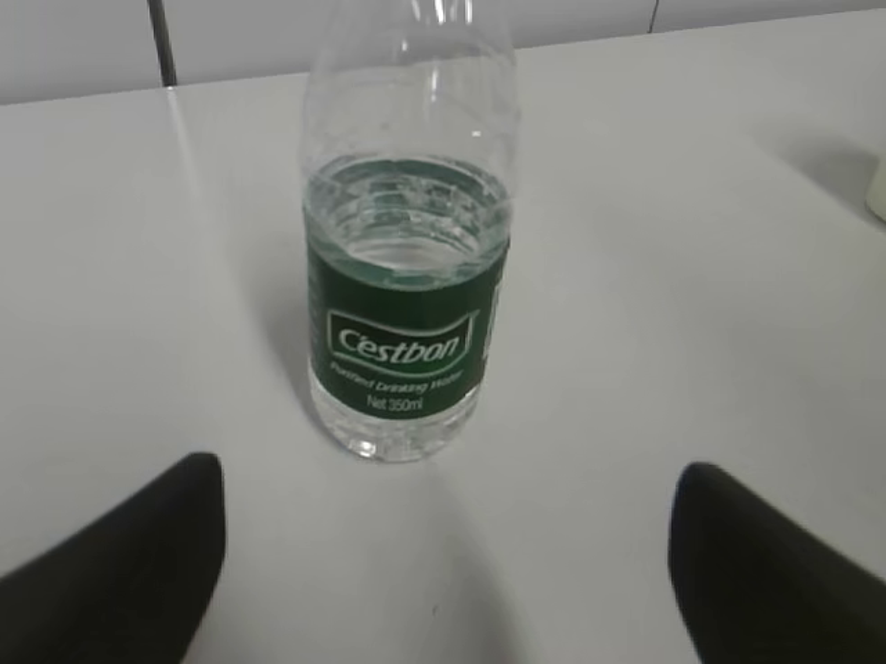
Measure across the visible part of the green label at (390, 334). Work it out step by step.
True span ≈ 5.2 cm
Edges: (311, 333), (488, 336)
Span in the image = √((488 − 311)² + (336 − 333)²) = 177 px
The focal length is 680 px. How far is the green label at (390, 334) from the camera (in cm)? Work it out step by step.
Distance = focal length × true span / span in the image = 680 × 5.2 / 177 = 20.0 cm
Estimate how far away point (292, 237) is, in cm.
31.9
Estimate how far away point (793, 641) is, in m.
0.083
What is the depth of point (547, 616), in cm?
19.1
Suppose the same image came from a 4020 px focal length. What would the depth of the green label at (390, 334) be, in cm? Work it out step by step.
Distance = focal length × true span / span in the image = 4020 × 5.2 / 177 = 118.1 cm
